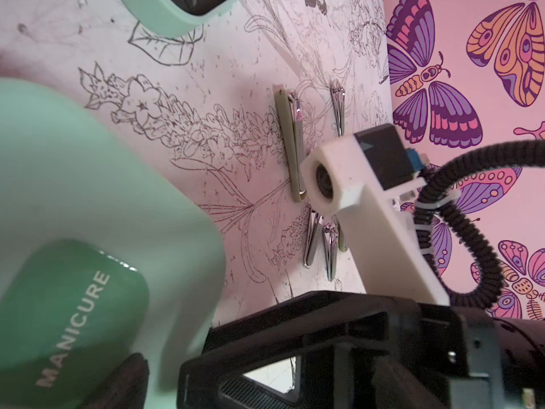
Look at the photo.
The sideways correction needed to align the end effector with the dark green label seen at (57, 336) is 0.06m to the left.
